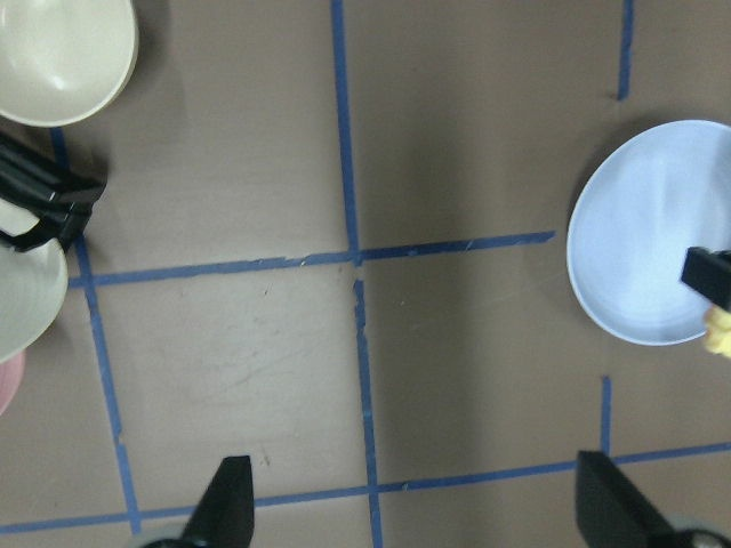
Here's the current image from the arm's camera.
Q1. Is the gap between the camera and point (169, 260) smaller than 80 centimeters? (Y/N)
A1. Y.

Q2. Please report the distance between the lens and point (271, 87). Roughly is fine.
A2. ~44 centimeters.

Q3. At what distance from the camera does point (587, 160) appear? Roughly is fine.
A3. ~47 centimeters.

